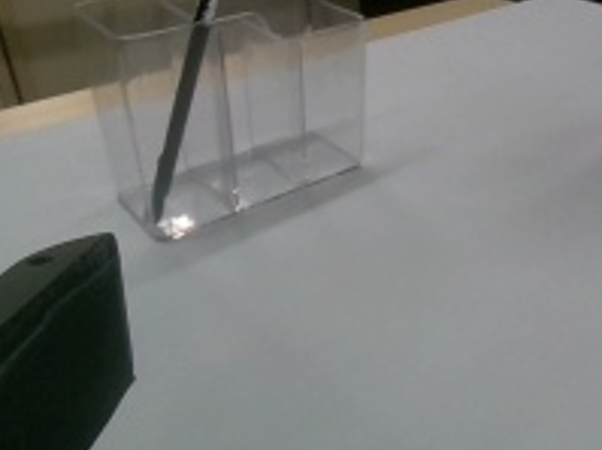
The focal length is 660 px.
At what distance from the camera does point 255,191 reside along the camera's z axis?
1.107 ft

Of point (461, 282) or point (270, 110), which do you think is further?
point (270, 110)

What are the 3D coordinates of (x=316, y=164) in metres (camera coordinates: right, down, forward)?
(0.009, -0.032, 0.352)

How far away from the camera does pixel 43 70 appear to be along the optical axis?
58.95 inches

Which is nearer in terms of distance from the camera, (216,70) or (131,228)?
(216,70)

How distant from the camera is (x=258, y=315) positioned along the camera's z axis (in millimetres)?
276

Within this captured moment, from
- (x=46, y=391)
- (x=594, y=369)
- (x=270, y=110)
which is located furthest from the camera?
(x=270, y=110)

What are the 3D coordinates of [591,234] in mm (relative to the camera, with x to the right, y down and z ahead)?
(144, 5, 311)

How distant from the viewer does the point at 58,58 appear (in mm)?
1502

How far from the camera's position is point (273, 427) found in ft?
0.750

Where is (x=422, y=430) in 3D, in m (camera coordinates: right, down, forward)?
(0.042, 0.070, 0.222)

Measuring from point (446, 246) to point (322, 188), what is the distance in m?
0.081

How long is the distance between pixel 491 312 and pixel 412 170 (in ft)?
0.405

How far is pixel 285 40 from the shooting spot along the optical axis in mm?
306

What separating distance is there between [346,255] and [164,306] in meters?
0.084

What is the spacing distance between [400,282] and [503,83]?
0.249m

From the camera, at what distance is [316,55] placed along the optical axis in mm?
319

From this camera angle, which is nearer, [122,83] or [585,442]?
[585,442]

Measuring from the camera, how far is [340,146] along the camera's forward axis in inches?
14.03

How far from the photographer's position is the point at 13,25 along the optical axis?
1.416m

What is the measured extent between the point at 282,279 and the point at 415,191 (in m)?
0.099

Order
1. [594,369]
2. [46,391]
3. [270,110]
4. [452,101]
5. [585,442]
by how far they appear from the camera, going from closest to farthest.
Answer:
[46,391] < [585,442] < [594,369] < [270,110] < [452,101]

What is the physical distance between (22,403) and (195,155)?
244 mm
